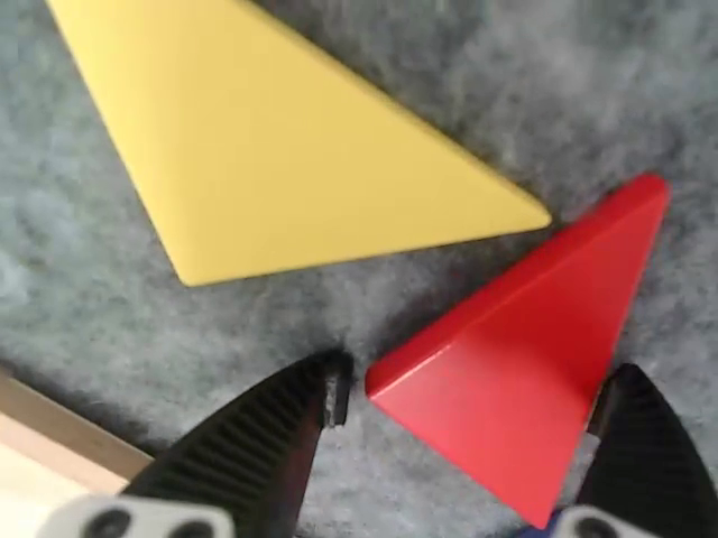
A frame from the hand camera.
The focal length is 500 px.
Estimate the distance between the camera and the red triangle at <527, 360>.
roughly 113 mm
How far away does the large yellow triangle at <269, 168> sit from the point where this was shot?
roughly 94 mm
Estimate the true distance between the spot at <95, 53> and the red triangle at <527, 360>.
roughly 102 mm
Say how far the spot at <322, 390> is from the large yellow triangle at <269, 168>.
roughly 50 mm
